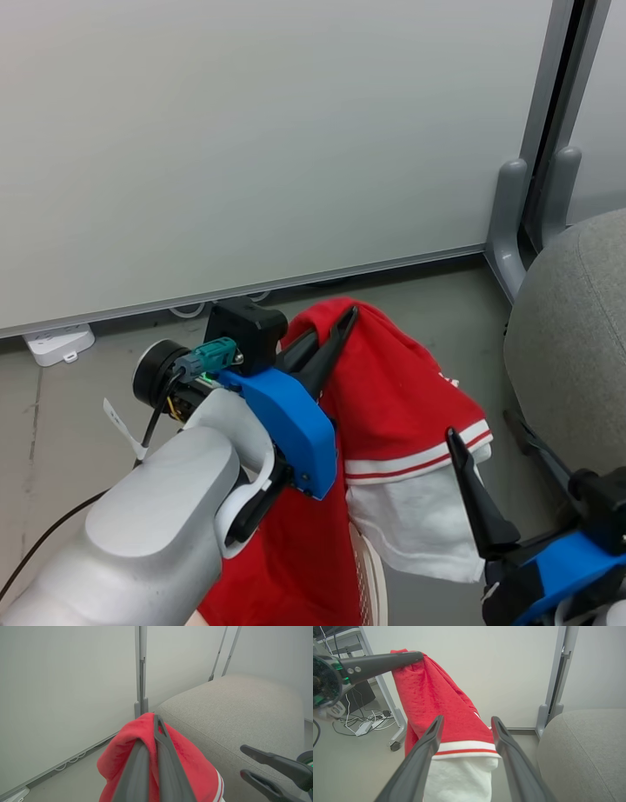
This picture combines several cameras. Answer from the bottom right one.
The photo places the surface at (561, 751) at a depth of 12 inches.
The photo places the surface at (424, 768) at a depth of 3 inches.
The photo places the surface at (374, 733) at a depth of 41 inches.
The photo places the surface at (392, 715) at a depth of 49 inches.
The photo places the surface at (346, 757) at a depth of 32 inches.
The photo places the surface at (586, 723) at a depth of 13 inches.
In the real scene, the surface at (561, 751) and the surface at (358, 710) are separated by 82 inches, point to point.
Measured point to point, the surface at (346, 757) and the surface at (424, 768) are 46 inches apart.
